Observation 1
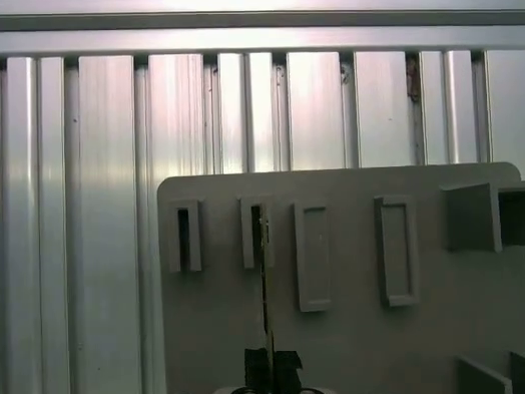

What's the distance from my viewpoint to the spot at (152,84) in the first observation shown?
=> About 8.9 inches.
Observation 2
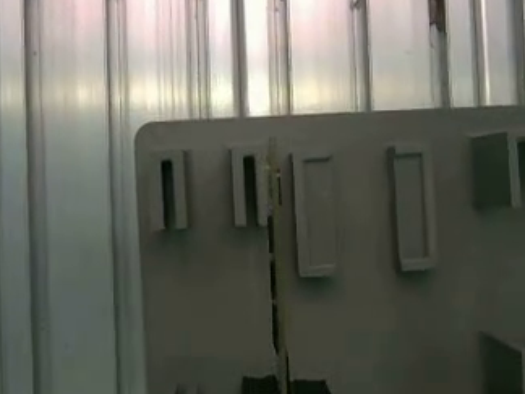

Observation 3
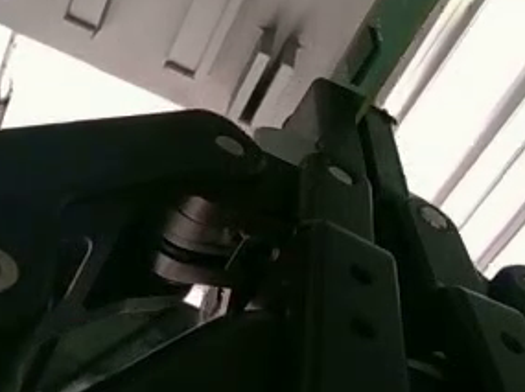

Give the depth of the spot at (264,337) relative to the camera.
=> About 3.4 inches.
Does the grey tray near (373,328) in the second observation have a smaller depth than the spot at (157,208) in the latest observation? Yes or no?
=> No.
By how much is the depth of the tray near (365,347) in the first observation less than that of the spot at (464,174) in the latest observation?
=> 4.5 inches.
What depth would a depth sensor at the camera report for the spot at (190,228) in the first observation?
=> About 7.6 inches.
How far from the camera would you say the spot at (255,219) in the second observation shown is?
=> About 11.5 inches.
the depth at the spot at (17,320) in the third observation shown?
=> About 2.8 inches.
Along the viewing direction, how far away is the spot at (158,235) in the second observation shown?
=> About 11.8 inches.
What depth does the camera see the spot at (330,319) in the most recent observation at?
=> About 3.3 inches.
